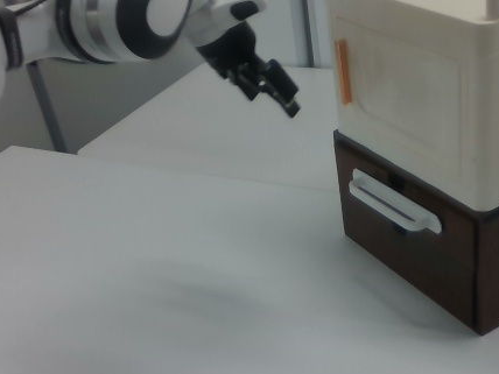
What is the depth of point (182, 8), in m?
0.779
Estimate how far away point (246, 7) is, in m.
0.843
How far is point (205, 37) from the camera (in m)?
0.863
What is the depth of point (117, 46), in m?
0.761
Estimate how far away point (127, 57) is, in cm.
77.9
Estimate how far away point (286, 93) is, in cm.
93.5
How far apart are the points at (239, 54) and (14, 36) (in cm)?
27.2
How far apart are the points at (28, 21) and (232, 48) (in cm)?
24.4
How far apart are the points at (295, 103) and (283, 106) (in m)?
0.017
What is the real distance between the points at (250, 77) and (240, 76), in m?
0.013
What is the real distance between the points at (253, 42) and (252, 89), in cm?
13.4
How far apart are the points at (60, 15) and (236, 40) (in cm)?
21.3
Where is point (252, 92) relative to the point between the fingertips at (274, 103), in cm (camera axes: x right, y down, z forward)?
-3.3, -1.9, 2.3
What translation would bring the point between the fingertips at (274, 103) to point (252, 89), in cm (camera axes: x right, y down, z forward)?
-3.3, -2.4, 2.0
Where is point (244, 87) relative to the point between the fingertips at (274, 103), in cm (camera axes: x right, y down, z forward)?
-4.4, -2.4, 0.9
